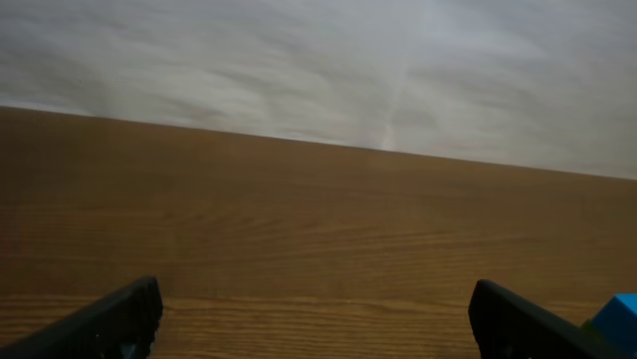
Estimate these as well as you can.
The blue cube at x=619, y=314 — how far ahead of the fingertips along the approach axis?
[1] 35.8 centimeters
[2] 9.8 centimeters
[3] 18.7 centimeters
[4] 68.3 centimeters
[2]
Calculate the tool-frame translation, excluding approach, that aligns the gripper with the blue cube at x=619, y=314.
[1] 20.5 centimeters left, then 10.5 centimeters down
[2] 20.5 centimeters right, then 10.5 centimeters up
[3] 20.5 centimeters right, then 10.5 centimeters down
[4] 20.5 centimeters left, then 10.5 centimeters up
[3]
